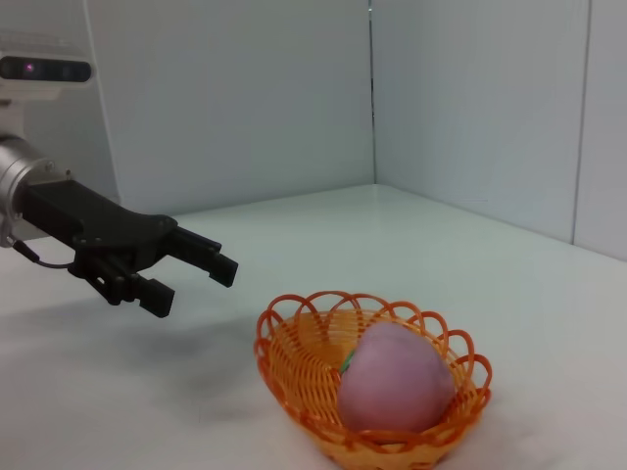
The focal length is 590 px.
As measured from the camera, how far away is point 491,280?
544 millimetres

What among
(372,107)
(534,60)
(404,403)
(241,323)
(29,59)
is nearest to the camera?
(404,403)

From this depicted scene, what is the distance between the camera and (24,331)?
0.50 m

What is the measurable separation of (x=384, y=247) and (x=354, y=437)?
0.39m

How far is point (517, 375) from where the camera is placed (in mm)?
388

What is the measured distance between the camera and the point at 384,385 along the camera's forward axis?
0.989 ft

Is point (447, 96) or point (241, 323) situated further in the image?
point (447, 96)

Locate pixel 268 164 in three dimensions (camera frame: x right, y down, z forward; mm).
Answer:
(-74, -104, 861)

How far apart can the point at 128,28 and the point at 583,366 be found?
0.63 meters

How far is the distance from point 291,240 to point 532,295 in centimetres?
28.8

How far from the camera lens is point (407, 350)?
0.31 m

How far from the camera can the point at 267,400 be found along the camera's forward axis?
1.235 ft

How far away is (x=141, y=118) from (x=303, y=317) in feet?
1.54

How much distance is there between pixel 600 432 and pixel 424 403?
0.11 meters

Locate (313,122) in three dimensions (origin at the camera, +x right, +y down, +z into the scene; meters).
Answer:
(-0.010, -0.168, 0.872)

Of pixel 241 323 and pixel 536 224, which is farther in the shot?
pixel 536 224

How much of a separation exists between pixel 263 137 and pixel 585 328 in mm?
531

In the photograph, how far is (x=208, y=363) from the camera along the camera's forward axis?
426 millimetres

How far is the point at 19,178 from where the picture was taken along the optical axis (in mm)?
407

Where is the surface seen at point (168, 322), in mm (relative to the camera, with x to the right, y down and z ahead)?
(-126, 72, 498)

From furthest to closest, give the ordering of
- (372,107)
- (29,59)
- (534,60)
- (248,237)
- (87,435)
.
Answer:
(372,107) > (248,237) > (534,60) > (29,59) > (87,435)

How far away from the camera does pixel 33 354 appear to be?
1.496 ft
